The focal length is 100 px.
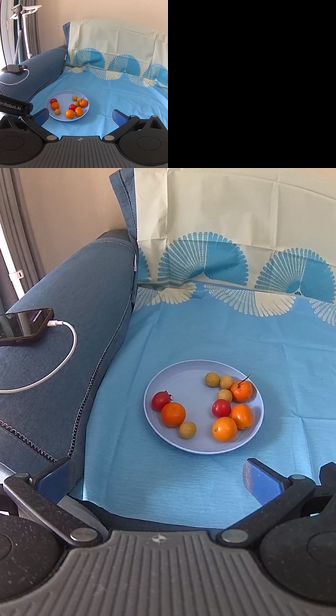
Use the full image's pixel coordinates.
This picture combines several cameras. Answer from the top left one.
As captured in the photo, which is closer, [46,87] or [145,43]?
[46,87]

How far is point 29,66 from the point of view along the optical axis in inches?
18.37

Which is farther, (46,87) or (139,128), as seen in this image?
(46,87)

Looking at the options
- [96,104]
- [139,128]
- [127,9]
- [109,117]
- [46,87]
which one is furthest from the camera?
[127,9]

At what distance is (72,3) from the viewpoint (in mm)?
718

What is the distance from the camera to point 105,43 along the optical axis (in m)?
0.70

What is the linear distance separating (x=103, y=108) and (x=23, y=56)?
931 millimetres

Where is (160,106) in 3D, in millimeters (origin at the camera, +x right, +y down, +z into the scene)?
(454, 131, 436)

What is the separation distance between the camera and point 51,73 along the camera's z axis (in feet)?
2.02

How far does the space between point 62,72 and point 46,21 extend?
672 millimetres

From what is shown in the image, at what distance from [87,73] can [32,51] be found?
72.4 centimetres

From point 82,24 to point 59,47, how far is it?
11.70 inches

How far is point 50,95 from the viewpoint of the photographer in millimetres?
502

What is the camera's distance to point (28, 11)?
57.1cm

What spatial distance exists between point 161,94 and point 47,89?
2.357 feet

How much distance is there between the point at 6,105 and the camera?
0.288 ft

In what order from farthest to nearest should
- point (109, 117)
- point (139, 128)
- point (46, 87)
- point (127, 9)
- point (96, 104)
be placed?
point (127, 9)
point (46, 87)
point (96, 104)
point (109, 117)
point (139, 128)

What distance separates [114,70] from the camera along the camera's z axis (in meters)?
0.75

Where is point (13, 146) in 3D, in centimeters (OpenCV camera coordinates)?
(-4.1, 3.7, 3.8)

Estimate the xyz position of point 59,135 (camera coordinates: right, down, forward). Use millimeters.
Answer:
(-90, 191, 318)

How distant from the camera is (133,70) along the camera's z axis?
70.9cm

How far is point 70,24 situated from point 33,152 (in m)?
0.89
